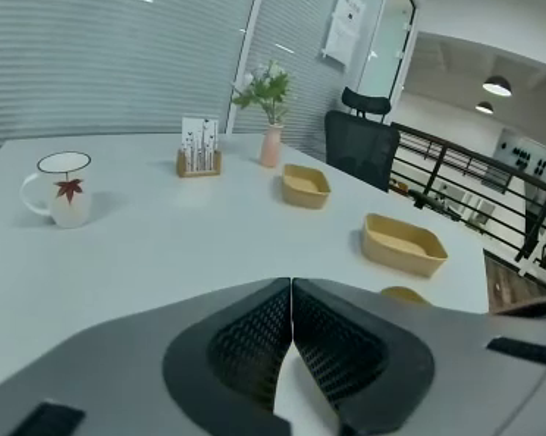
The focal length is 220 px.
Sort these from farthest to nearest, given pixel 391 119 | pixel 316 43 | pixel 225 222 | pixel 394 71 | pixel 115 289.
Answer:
1. pixel 391 119
2. pixel 394 71
3. pixel 316 43
4. pixel 225 222
5. pixel 115 289

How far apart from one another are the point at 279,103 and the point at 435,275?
603 millimetres

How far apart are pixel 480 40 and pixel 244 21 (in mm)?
2499

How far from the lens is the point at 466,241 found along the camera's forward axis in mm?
492

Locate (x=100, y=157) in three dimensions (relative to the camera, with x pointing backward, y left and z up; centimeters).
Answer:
(-47.5, 43.7, 13.0)

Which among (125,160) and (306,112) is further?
(306,112)

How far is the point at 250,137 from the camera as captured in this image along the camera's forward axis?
93.6 cm

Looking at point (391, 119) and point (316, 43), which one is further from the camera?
point (391, 119)

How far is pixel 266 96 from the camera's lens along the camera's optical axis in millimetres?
565

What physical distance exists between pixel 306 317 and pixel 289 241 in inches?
11.13

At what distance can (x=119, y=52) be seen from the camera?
48.6 cm

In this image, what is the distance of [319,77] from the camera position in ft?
3.63

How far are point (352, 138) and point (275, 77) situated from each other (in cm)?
85.6

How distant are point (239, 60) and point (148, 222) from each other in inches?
29.75

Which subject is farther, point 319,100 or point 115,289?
point 319,100

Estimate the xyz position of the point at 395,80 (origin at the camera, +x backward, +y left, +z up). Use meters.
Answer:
(-1.881, -1.340, 1.472)

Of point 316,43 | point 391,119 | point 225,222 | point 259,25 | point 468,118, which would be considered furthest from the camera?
point 468,118

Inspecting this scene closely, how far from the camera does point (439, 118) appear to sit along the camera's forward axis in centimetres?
388.0

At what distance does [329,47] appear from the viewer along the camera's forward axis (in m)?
1.00

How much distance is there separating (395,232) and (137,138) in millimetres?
785

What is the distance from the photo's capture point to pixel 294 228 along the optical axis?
42.0 centimetres

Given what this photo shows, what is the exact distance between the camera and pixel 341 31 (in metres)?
0.98

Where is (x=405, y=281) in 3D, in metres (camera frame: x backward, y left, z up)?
(-0.341, -0.220, -0.115)
